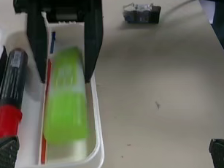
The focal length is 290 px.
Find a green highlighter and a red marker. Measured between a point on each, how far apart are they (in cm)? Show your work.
Green highlighter: pixel (65, 96), depth ≈ 21.5 cm
Red marker: pixel (9, 94), depth ≈ 23.2 cm
Difference across the image ≈ 4.7 cm
Depth difference = 23.2 - 21.5 = 1.7 cm
Straight-line distance = sqrt(difference across the image^2 + depth difference^2) = sqrt(4.7^2 + 1.7^2) = 5.0 cm
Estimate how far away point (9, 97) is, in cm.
23.0
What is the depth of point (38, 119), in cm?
23.7
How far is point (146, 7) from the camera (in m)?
0.343
